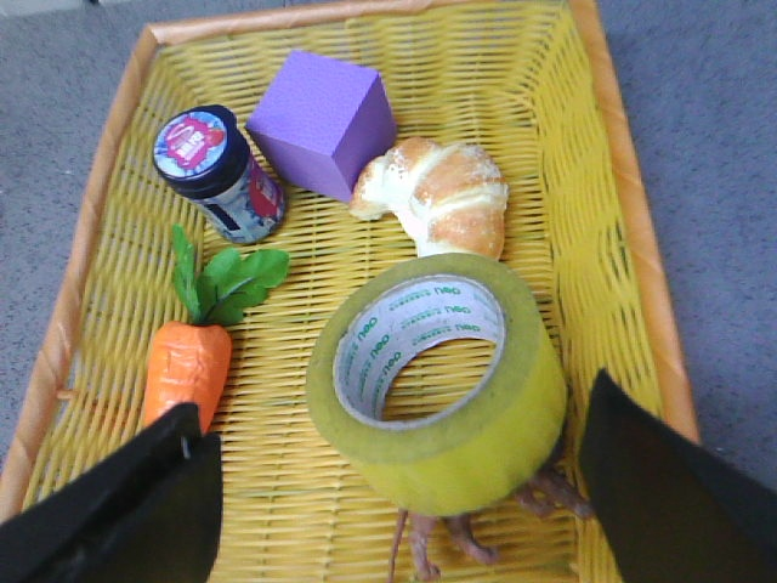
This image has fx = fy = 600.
Q: Relative to my fingertips, how far to the side is the croissant? Roughly is fine. Write numbers in words.
A: Right three centimetres
Q: How far across, left or right, is the tape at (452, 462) from the jaws? Roughly is fine. Write numbers in words.
A: Right two centimetres
Q: For a student exercise: find the displacement, in the gripper frame, from the fingertips to the purple block. Roughly is fine. Write numbers in words.
A: Left four centimetres, then up four centimetres, then forward twenty-four centimetres
